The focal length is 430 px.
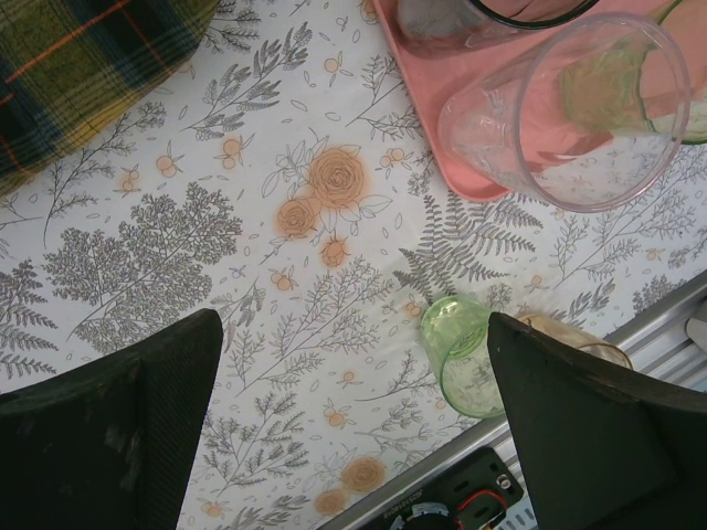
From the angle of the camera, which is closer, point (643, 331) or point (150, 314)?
point (150, 314)

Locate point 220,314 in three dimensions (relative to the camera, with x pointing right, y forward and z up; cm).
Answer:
(-10.0, 33.6, -3.8)

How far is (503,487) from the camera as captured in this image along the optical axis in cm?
40.4

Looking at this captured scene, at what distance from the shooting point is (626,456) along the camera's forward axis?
7.2cm

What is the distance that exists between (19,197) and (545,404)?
34.4 cm

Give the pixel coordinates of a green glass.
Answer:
(463, 353)

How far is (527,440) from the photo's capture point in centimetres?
11.3

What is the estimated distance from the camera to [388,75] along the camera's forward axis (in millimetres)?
305

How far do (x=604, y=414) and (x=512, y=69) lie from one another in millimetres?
170

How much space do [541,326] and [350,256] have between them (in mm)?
161

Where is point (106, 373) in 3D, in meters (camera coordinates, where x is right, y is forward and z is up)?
(-0.050, 0.089, -0.022)

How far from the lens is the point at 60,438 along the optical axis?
0.069 meters

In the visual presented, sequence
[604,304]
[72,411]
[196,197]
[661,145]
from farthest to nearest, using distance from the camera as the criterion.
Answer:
1. [604,304]
2. [196,197]
3. [661,145]
4. [72,411]

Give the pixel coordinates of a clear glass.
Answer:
(563, 116)

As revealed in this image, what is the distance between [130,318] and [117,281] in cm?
3.1

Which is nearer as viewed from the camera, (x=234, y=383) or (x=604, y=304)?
(x=234, y=383)

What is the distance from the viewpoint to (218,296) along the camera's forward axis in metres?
0.332

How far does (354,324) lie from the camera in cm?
35.3

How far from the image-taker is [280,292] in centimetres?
33.7
